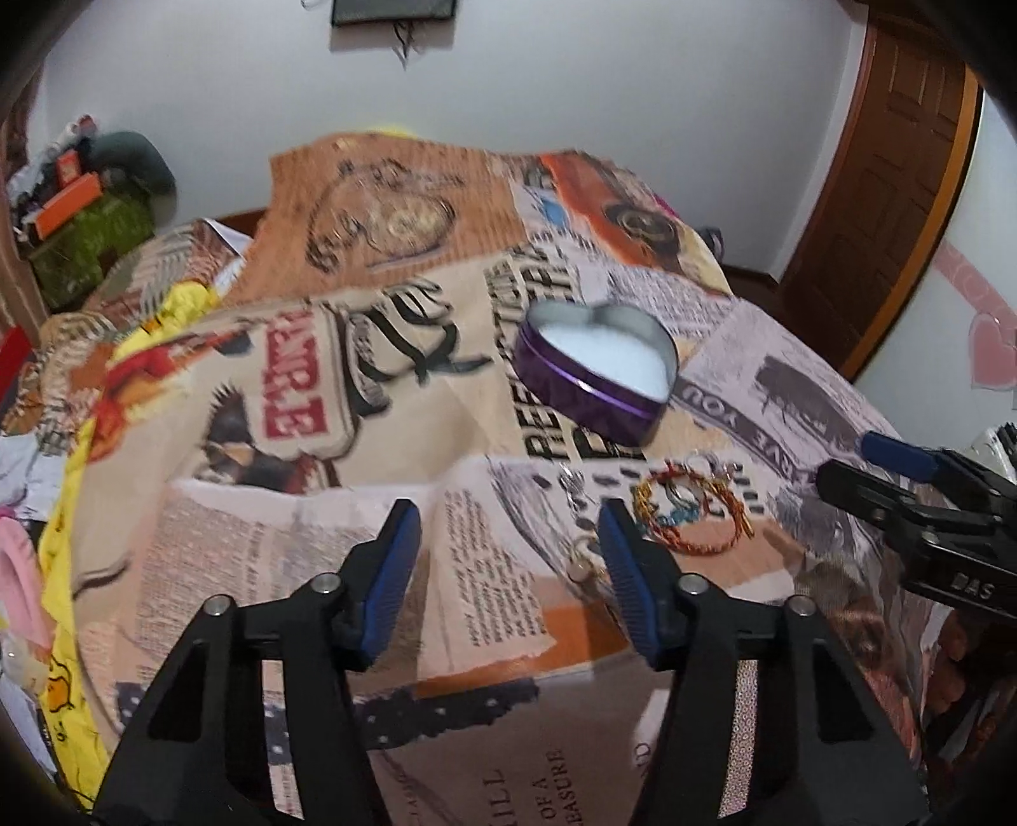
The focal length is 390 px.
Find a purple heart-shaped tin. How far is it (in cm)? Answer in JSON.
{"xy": [597, 372], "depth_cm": 19.2}
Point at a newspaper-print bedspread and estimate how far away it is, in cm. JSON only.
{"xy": [298, 534], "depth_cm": 14.7}
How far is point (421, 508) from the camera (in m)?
0.167
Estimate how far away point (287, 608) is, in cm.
6.5
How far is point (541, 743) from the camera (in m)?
0.088
